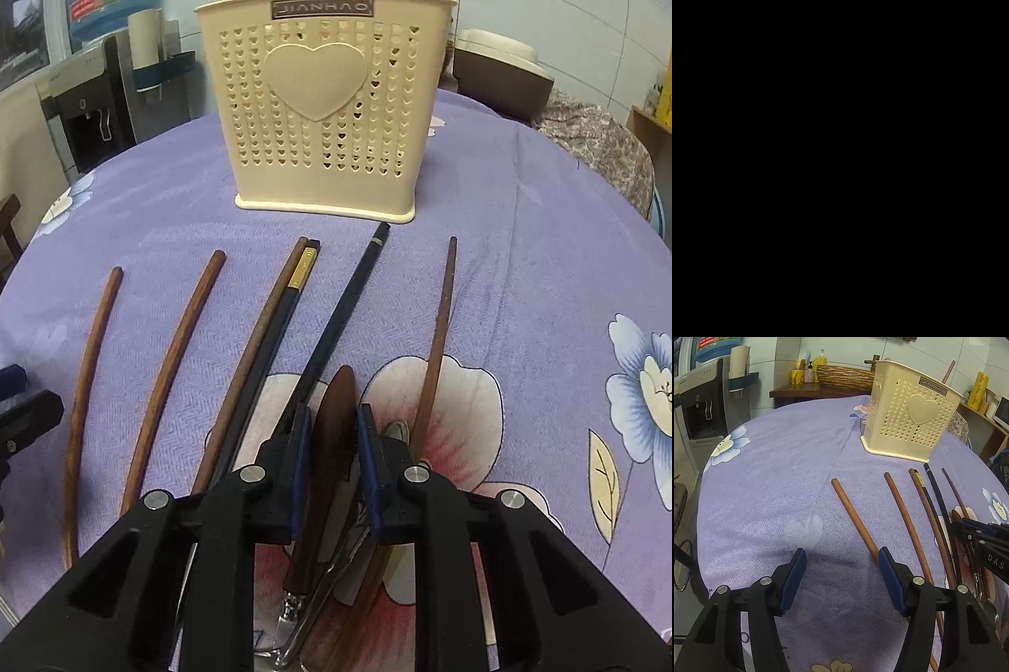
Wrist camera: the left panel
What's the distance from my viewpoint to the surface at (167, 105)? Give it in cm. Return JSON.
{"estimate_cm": 63.8}

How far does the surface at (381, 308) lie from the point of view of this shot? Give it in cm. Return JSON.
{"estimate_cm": 16.2}

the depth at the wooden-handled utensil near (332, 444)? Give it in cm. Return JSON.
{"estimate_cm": 11.1}

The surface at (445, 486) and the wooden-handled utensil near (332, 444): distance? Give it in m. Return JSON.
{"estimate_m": 0.050}

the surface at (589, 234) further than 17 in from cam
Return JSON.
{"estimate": false}

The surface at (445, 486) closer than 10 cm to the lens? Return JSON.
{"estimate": true}

